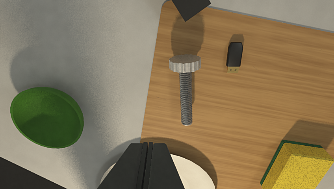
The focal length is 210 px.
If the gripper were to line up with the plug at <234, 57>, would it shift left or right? right
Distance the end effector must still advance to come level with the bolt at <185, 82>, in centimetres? 14.5
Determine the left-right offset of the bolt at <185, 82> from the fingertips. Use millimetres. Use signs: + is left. -33
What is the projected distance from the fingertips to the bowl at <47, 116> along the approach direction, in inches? 6.9
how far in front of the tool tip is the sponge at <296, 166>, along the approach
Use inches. 5.3
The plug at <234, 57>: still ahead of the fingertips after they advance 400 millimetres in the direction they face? No.
